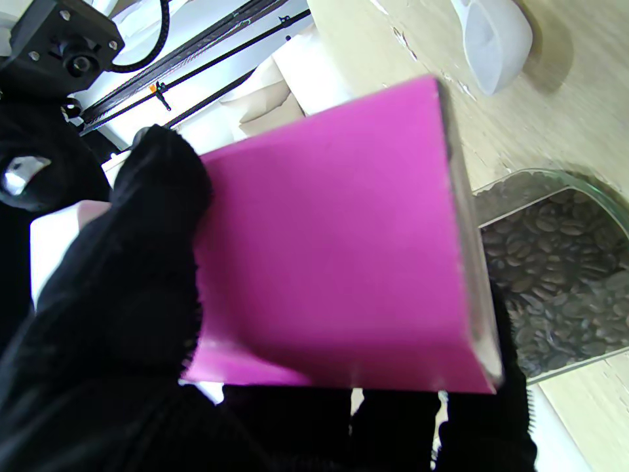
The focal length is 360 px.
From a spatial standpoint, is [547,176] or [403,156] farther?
[547,176]

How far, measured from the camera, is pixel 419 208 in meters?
0.07

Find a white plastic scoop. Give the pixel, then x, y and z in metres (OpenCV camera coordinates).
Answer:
[495, 40], at (0.092, -0.100, 0.189)

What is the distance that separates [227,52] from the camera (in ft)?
8.02

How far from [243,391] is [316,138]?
73 millimetres

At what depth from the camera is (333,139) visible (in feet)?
0.27

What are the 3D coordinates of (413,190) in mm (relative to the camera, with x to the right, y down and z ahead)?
(20, -9, 74)

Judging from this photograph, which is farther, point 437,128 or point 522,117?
point 522,117

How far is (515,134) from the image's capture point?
0.844ft

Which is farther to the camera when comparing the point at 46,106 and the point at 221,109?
the point at 221,109

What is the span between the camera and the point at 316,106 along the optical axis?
936 millimetres

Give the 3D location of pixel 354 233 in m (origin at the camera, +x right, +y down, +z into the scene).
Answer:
(0.009, 0.000, 0.079)

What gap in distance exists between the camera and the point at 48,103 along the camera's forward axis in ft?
0.63

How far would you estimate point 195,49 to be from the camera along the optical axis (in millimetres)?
2602

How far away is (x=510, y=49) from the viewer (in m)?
0.18

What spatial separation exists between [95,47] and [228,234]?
0.16 metres

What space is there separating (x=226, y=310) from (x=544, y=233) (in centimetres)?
16.9

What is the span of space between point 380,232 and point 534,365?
0.547 ft
